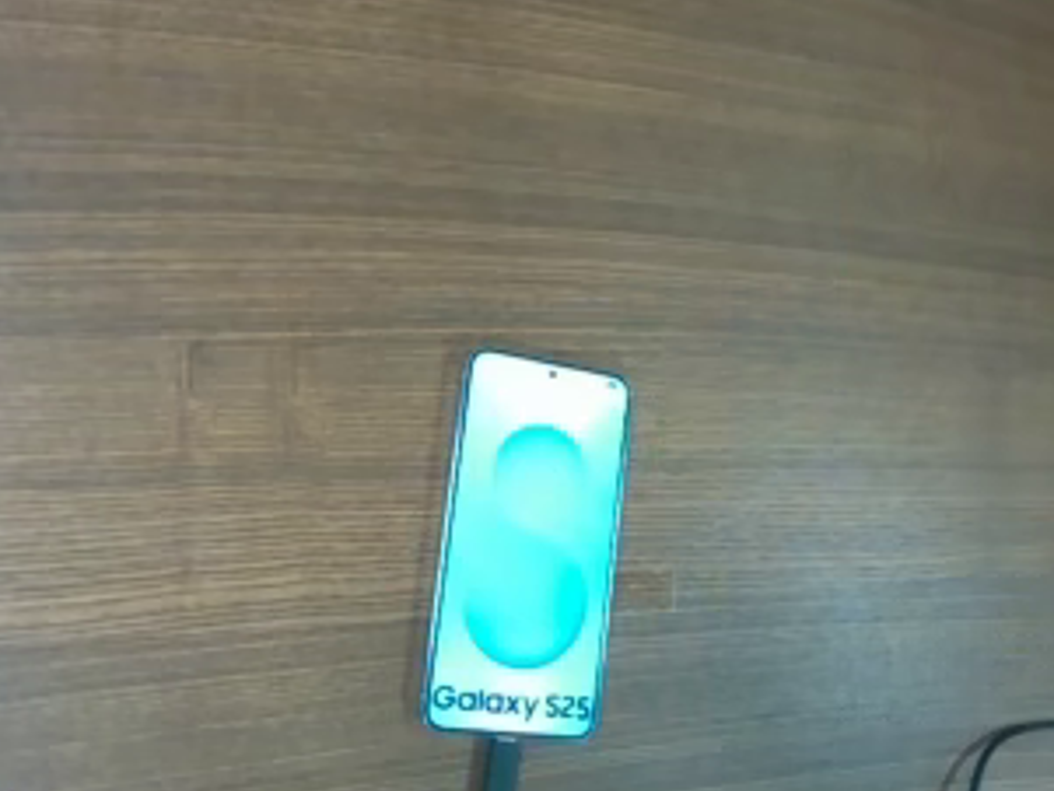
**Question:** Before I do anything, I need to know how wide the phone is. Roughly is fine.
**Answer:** 3 inches.

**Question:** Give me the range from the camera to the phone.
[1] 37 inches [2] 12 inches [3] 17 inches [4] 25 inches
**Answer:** [3] 17 inches

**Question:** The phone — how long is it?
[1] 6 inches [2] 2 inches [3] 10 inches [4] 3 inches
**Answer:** [1] 6 inches

